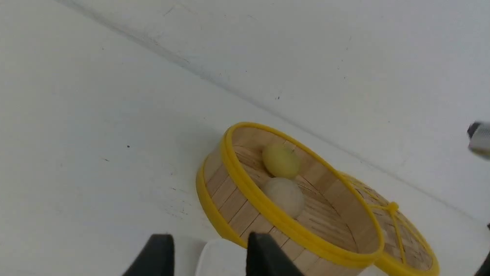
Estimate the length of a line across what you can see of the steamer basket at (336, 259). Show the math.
Physical size ~ 22.2 cm
Edge pixels: (204, 161), (381, 249)
Size in pixels = sqrt((381 - 204)**2 + (249 - 161)**2) = 198 px
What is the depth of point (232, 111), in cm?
76.7
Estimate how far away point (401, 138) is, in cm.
93.9
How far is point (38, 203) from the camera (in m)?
0.361
